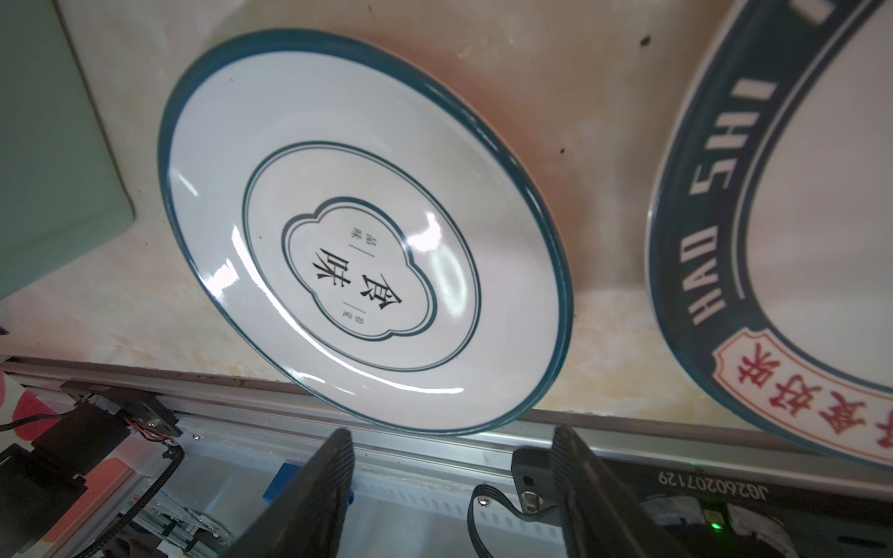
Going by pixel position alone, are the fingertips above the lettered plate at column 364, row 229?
No.
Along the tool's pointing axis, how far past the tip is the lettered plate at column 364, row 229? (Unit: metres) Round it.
Around 0.06 metres to go.
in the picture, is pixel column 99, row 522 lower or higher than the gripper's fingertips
In the picture, pixel column 99, row 522 appears lower than the gripper's fingertips.
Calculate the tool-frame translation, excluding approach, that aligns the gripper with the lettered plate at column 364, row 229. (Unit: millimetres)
You'd move 35 millimetres left and 42 millimetres up.
